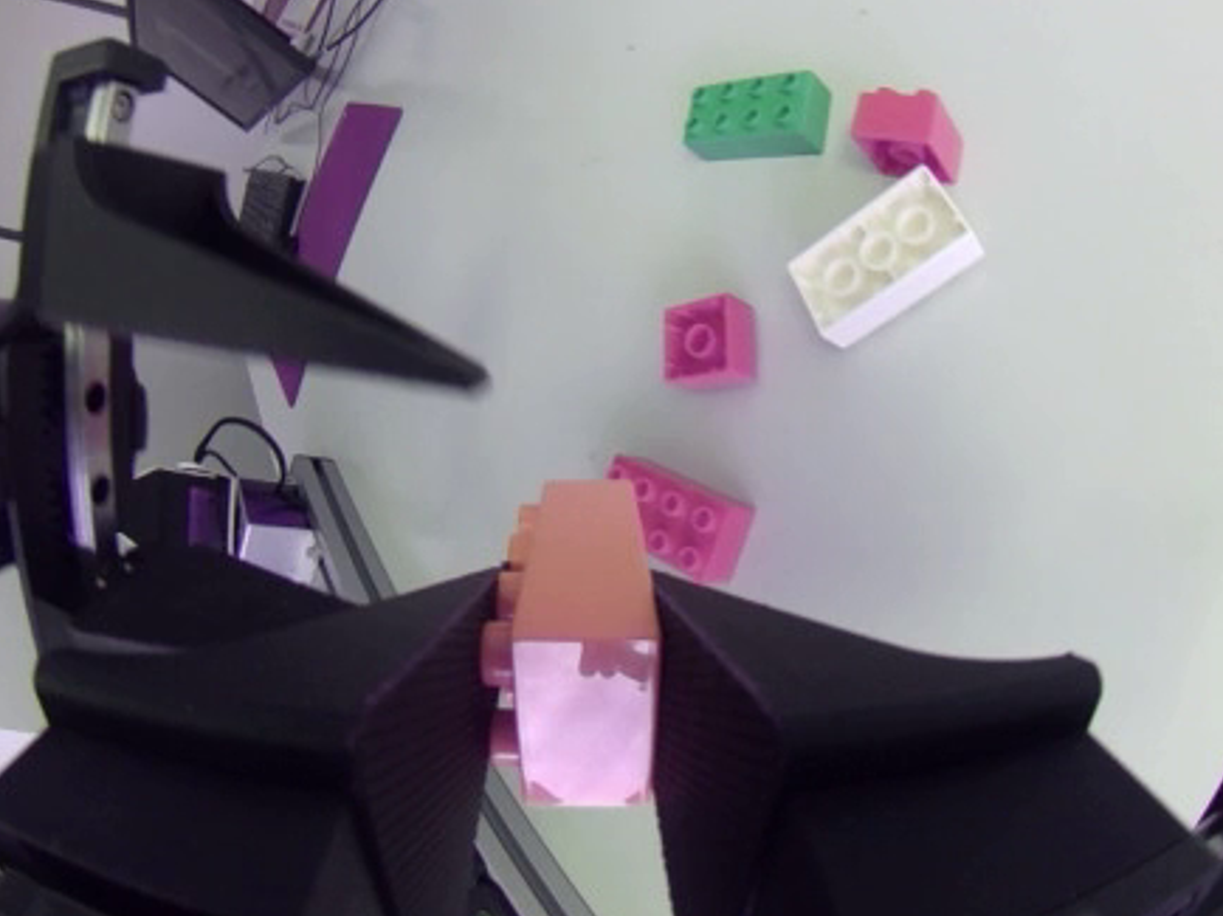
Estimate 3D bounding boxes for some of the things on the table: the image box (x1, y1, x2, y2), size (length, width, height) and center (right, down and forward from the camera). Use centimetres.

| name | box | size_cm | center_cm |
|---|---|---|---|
| green toy brick | [685, 70, 831, 161] | [6.1, 3.2, 2.4] | [6.4, -14.1, 24.1] |

